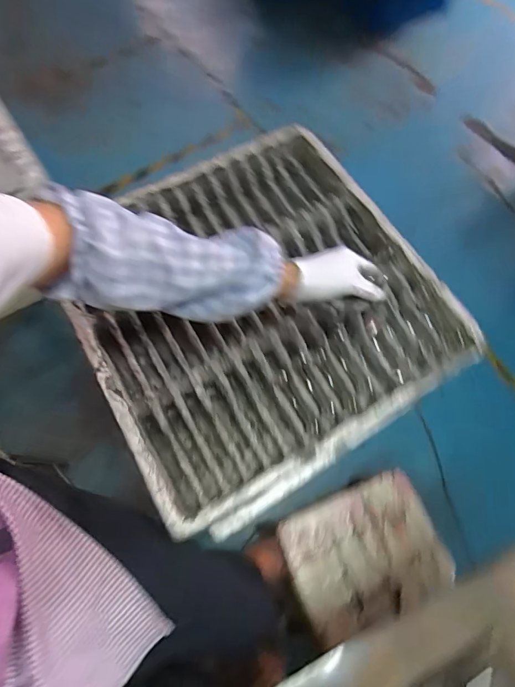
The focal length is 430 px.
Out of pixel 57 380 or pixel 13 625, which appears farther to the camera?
pixel 57 380

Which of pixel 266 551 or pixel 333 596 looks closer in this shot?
pixel 333 596

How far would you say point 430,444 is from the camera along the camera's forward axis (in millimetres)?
1245

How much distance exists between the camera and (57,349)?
1.253 metres

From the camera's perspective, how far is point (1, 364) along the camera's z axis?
1.233m

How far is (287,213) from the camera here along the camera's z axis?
2.638 feet

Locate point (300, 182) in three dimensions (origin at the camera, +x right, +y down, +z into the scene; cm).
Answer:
(8.4, -31.2, 82.6)

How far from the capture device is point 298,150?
0.834m

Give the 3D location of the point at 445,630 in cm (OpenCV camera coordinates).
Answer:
(17.3, 26.4, 39.3)

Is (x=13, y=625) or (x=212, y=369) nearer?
(x=13, y=625)

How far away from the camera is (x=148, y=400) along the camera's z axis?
62.2cm

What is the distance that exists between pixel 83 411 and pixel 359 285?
100.9cm

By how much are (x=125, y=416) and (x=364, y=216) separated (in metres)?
0.537

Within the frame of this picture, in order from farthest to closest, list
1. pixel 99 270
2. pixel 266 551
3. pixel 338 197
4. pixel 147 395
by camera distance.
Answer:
pixel 266 551 > pixel 338 197 > pixel 147 395 > pixel 99 270

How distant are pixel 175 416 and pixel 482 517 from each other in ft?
3.363

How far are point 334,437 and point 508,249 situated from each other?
175.4 centimetres

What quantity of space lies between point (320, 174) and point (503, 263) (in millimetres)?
1498

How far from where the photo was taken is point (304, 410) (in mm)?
644

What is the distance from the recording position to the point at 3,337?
1243mm

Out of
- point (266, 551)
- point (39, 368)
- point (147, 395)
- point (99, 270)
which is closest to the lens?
point (99, 270)

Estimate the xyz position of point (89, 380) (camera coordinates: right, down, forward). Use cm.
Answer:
(-49.3, 11.0, 125.6)

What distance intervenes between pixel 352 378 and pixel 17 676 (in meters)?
0.544

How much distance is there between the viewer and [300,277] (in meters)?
0.472
